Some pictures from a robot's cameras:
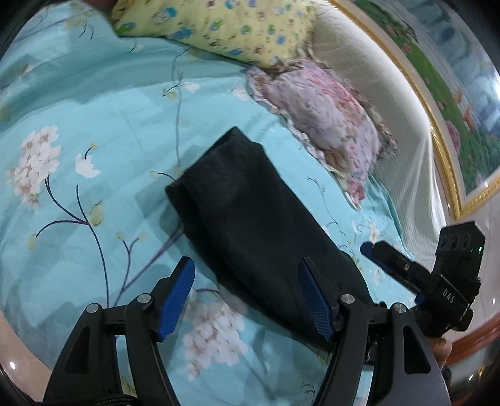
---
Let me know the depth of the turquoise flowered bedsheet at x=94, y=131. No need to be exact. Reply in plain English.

Looks like 13 centimeters.

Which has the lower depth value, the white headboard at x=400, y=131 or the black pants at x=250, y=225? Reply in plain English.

Closer: the black pants

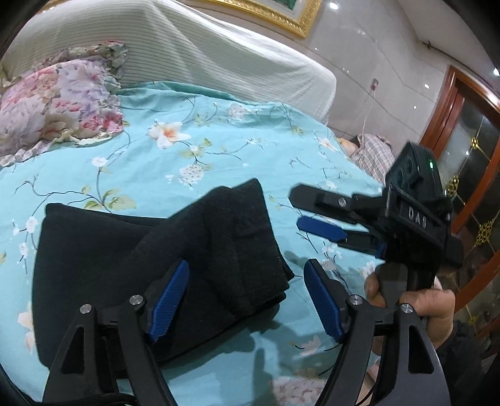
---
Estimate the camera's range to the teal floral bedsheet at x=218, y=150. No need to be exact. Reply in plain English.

The depth is 41 centimeters.

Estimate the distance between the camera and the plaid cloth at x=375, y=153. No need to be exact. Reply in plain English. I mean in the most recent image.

Roughly 124 centimeters.

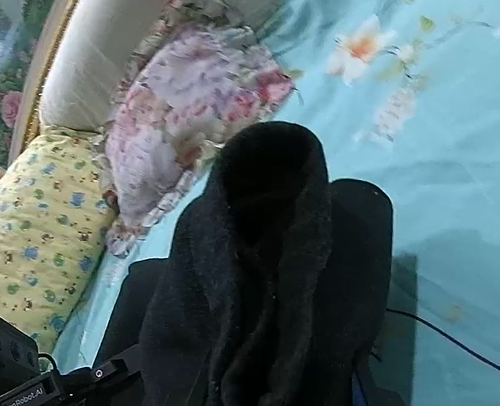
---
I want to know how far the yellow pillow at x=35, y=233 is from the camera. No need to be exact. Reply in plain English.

I'd estimate 69 centimeters.

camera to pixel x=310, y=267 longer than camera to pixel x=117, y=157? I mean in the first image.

No.

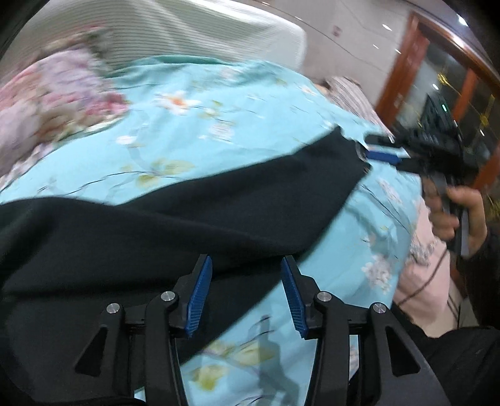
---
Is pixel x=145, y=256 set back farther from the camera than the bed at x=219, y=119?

No.

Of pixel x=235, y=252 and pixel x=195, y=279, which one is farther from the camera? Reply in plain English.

I'd go with pixel x=235, y=252.

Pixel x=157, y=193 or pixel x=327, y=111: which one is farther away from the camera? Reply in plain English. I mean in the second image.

My answer is pixel x=327, y=111.

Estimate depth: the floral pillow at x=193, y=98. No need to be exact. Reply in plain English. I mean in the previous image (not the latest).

Somewhere near 54 centimeters.

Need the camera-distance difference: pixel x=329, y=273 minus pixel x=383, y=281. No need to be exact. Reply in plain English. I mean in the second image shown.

10 centimeters behind.

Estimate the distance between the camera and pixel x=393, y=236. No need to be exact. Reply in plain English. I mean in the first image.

61 centimeters, roughly.

